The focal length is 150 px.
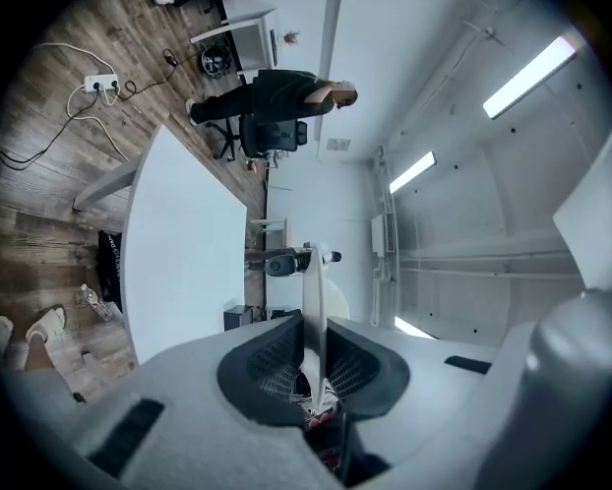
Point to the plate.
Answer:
[311, 289]

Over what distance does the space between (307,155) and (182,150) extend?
13.114 feet

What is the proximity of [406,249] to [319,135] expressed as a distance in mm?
3208

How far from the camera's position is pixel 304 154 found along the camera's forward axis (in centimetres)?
356.7

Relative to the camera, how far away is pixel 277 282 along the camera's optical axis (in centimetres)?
347.4

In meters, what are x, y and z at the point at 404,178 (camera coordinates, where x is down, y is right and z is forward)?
(-1.079, 1.600, 2.017)

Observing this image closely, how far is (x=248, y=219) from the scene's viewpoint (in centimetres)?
263.0

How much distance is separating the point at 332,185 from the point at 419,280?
3072mm

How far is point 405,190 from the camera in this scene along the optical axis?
2729 mm

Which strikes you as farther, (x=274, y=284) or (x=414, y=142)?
(x=274, y=284)

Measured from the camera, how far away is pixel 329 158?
3.700 m

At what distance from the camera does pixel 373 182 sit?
12.248 ft

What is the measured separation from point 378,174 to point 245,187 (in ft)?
10.620

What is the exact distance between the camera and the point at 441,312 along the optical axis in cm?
194.3

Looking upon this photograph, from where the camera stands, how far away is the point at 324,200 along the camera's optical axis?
3.674 meters

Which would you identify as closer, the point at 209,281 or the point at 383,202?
the point at 209,281

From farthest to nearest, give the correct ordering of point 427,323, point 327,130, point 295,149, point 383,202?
point 383,202 > point 327,130 > point 427,323 > point 295,149

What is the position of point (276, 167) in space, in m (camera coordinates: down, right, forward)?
(-1.842, -0.696, 3.270)
